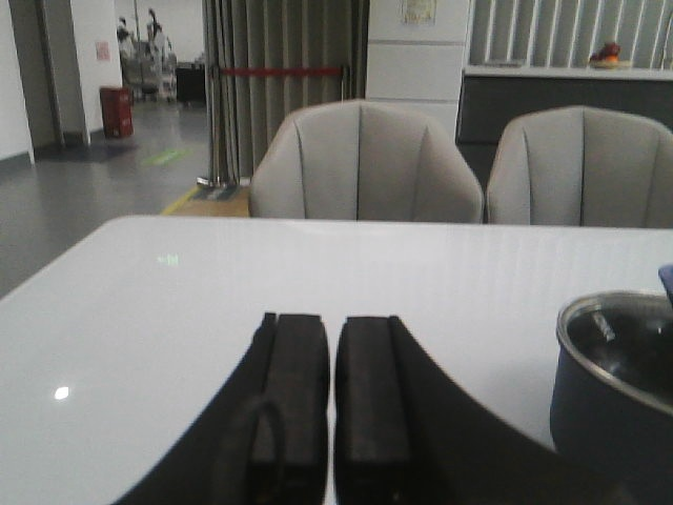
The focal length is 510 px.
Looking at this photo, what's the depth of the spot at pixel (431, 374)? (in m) Roughly 0.088 meters.
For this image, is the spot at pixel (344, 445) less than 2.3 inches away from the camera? No.
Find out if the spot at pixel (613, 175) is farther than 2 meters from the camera No.
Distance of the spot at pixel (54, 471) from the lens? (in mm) Roughly 352 millimeters.
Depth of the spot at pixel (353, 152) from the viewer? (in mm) Roughly 1158 millimeters.
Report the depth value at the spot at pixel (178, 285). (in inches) Roughly 24.8 inches.
